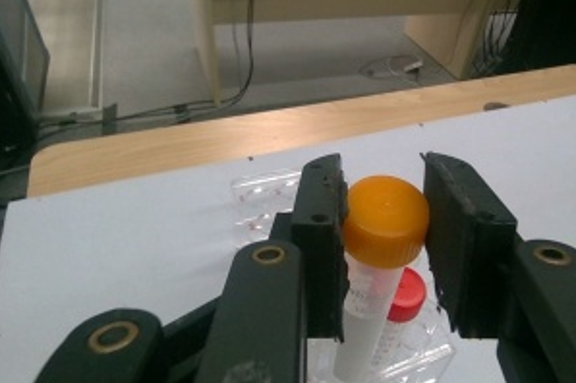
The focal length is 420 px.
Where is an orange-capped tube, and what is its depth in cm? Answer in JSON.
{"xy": [387, 219], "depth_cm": 10.1}
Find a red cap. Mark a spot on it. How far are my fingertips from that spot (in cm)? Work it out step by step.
Where the fingertips would meet: at (378, 207), depth ≈ 11.2 cm
Red cap: at (410, 296), depth ≈ 16.5 cm
Forward = object depth - fingertip depth = 16.5 - 11.2 = 5.3 cm
Right of the fingertips ≈ 1.8 cm
Down from the fingertips ≈ 3.8 cm
Straight-line distance = √(forward² + right² + down²) = √(5.3² + 1.8² + 3.8²) = 6.8 cm
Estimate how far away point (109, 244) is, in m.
0.320
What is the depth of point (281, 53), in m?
2.018
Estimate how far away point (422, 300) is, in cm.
16.5
